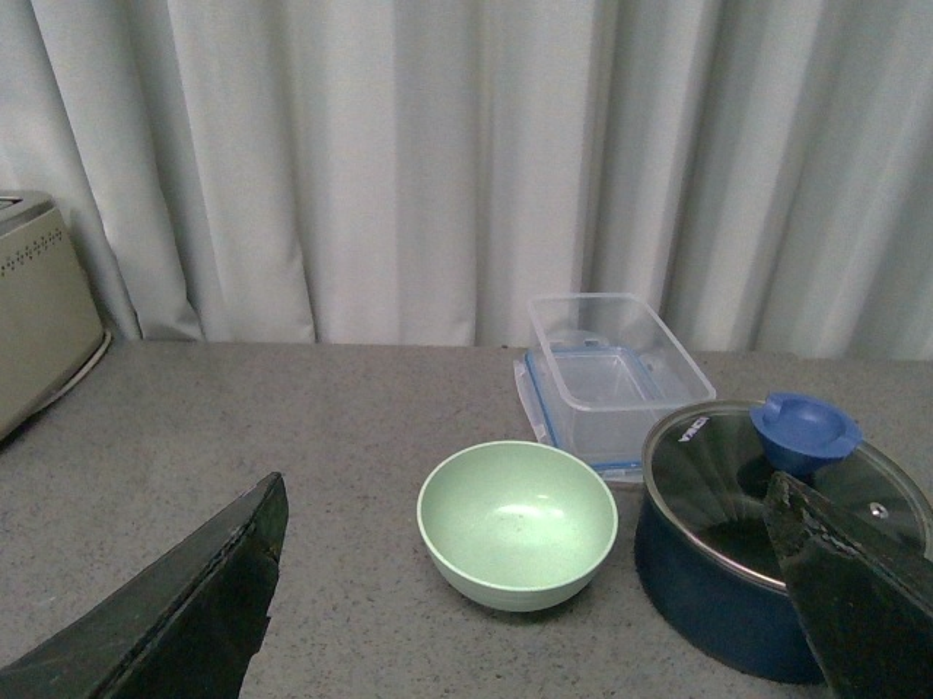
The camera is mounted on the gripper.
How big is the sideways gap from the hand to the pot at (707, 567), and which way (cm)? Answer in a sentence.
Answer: Measured left/right from the fingertips, the pot at (707, 567) sits 12.8 cm to the right.
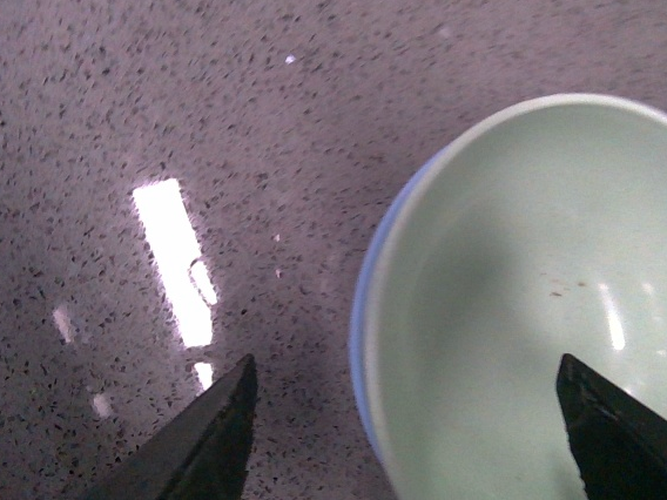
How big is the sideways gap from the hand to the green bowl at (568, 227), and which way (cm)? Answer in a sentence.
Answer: Measured left/right from the fingertips, the green bowl at (568, 227) sits 6.7 cm to the right.
